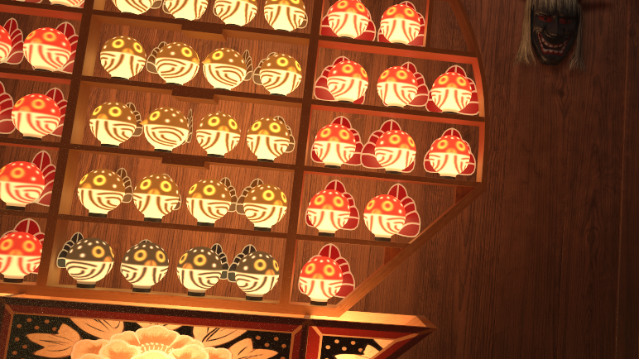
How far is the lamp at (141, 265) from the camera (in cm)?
231.1
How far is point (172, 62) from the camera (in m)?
2.357
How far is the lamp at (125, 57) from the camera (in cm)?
240.2
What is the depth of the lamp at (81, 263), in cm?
229.8
